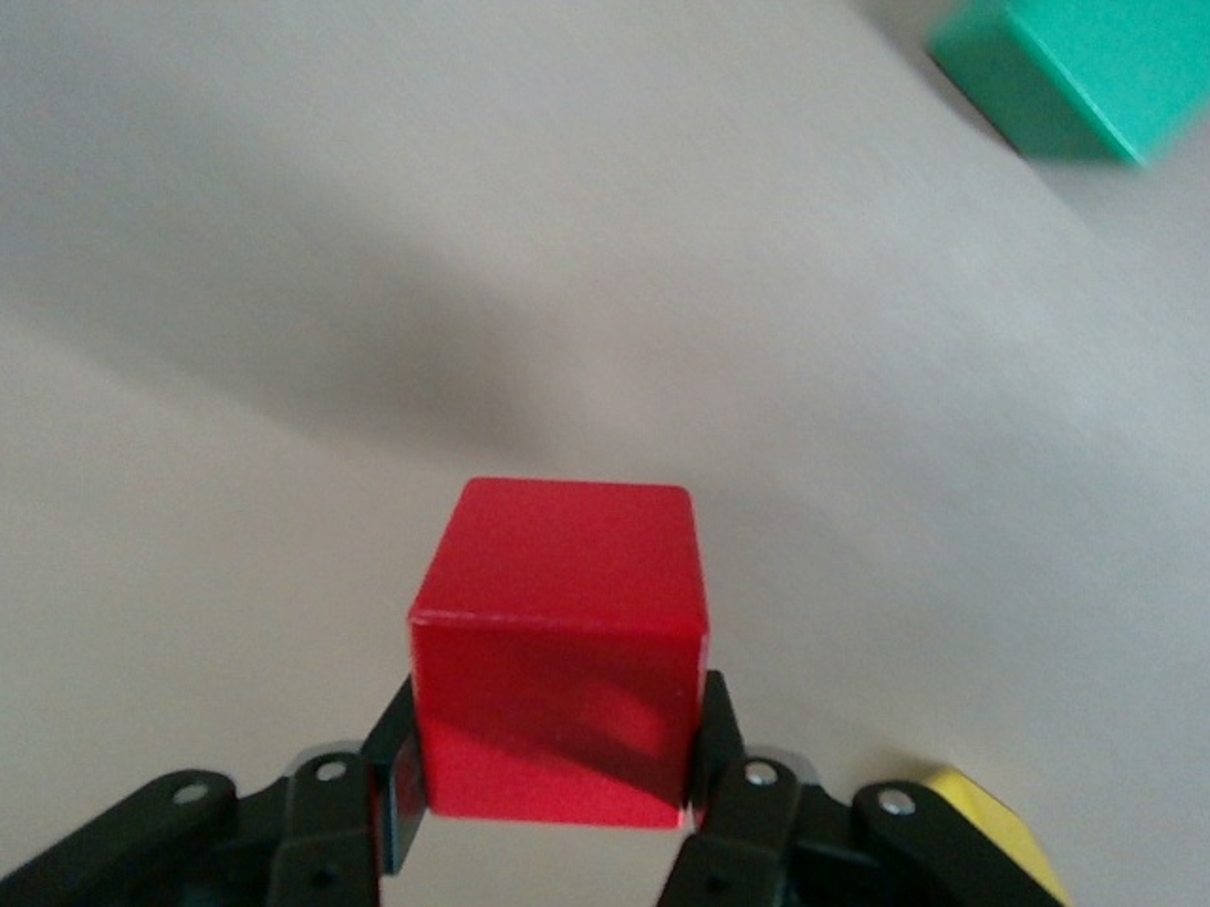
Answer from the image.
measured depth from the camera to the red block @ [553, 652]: 12 cm
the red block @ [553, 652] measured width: 5 cm
